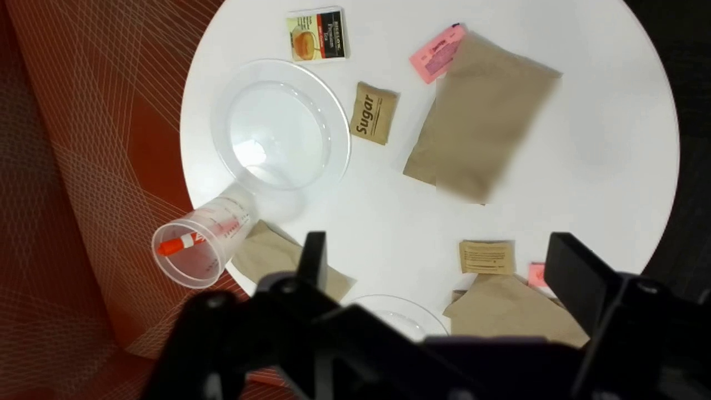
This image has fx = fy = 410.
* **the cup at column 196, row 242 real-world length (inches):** 5.4
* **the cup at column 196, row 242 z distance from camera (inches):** 20.9
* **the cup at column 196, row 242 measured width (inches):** 3.2
